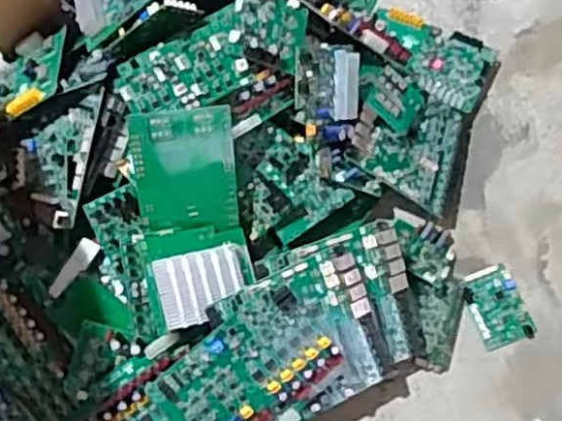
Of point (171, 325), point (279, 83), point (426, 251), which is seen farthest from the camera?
point (426, 251)

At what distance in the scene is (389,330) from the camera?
29.81 inches

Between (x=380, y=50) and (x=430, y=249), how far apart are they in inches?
9.25

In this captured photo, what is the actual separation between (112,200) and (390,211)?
336 millimetres

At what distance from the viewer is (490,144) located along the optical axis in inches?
35.69

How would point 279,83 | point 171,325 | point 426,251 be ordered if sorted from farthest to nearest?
point 426,251
point 279,83
point 171,325

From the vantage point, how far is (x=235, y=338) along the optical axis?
26.60 inches

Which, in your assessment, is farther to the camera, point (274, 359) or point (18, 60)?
point (18, 60)

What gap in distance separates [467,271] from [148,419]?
404mm

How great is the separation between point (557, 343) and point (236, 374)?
38.4cm

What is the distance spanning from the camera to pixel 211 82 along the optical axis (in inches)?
28.01

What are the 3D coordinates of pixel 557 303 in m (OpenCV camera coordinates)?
(0.320, 0.108, 0.841)

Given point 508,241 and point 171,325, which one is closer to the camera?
point 171,325

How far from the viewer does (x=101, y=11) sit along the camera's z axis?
0.722 m

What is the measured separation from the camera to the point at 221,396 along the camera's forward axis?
2.206 feet

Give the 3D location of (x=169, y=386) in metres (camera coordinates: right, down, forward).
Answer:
(-0.104, 0.164, 0.659)

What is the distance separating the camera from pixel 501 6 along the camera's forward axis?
984 mm

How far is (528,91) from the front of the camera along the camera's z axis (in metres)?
0.932

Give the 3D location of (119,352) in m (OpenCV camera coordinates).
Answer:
(-0.162, 0.143, 0.714)

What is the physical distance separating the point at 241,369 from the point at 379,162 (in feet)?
0.935

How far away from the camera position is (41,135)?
75.9 centimetres

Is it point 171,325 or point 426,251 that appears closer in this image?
point 171,325

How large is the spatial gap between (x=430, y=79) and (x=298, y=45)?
0.766 feet
